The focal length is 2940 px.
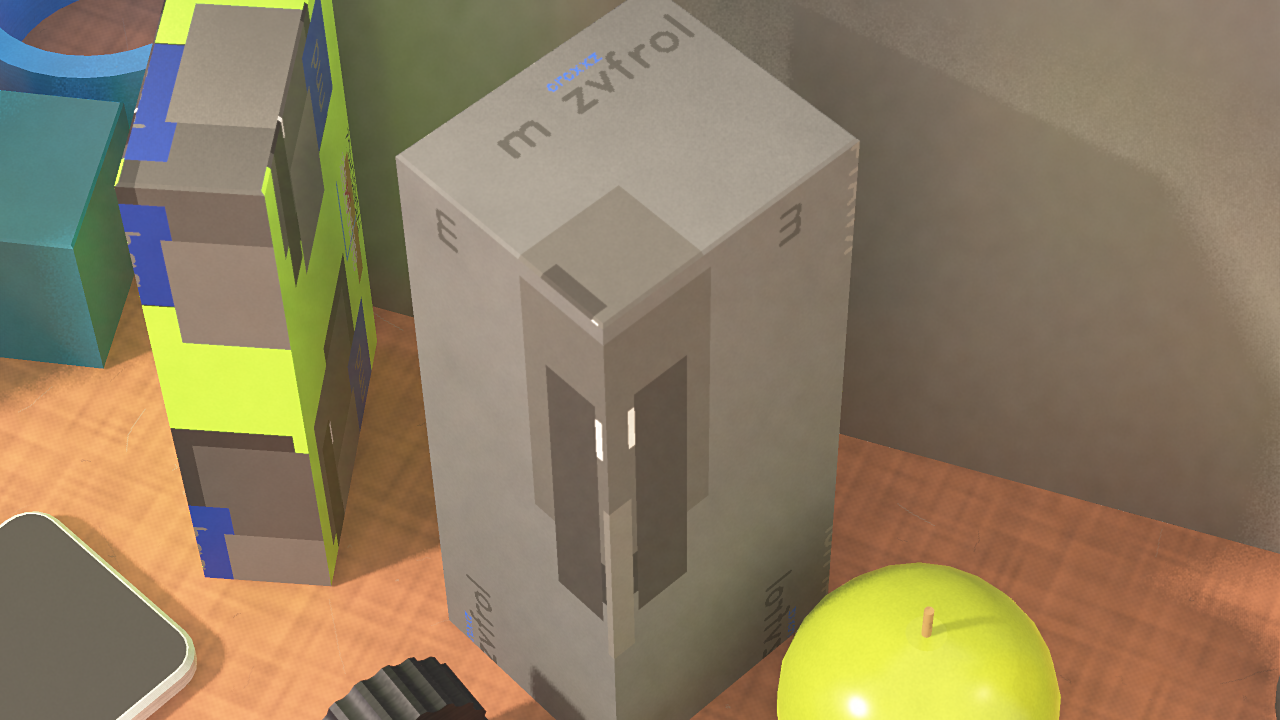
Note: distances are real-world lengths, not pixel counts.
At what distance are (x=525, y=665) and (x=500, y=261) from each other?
0.554 feet

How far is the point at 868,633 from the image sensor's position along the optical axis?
72.4cm

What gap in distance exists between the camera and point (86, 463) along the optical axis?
837 millimetres

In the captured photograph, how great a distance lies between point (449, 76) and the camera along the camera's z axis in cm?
77.8

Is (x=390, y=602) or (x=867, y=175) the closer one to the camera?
(x=867, y=175)

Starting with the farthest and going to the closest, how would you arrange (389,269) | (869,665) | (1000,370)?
(389,269), (1000,370), (869,665)

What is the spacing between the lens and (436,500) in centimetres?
75.7

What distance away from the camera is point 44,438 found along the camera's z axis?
33.19 inches

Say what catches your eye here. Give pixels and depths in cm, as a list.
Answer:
- box [632, 362]: 64.0 cm

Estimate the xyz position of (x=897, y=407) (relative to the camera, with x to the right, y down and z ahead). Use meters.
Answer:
(0.072, 0.013, 0.822)

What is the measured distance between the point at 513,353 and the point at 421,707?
0.113m

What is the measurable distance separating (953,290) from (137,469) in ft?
0.783

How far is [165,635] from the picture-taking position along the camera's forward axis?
792mm

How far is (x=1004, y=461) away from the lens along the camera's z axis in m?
0.824

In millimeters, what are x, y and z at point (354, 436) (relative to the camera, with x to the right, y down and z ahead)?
(-81, 22, 833)

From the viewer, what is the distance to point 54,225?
32.24 inches

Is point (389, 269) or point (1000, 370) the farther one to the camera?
point (389, 269)

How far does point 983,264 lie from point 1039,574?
0.099 m
